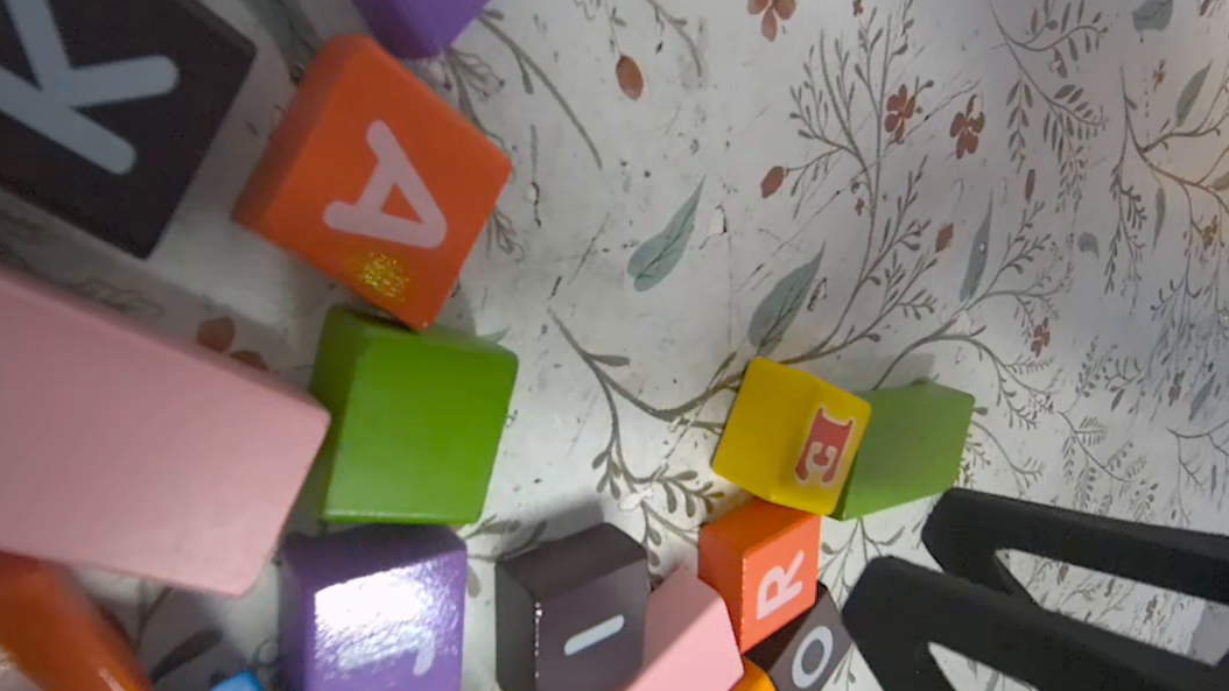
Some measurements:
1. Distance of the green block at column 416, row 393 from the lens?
approximately 12.3 cm
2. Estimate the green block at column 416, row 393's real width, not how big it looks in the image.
approximately 2.9 cm
